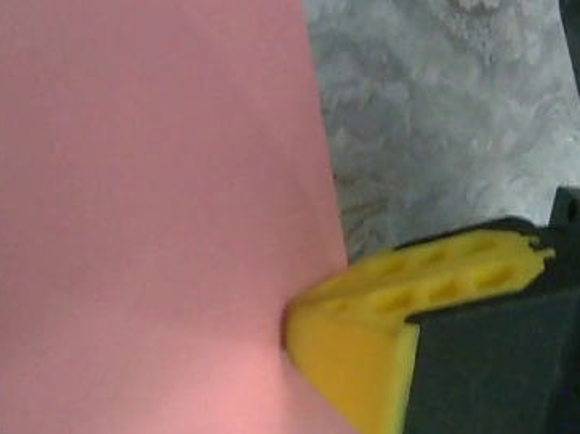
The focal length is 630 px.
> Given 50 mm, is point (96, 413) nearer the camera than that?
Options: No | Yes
No
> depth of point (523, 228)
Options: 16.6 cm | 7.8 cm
16.6 cm
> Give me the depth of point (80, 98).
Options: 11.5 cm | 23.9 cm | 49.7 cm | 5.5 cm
11.5 cm
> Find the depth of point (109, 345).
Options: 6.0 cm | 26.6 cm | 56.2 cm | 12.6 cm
12.6 cm
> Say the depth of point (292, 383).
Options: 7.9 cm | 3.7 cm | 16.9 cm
16.9 cm
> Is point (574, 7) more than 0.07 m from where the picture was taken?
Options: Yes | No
Yes
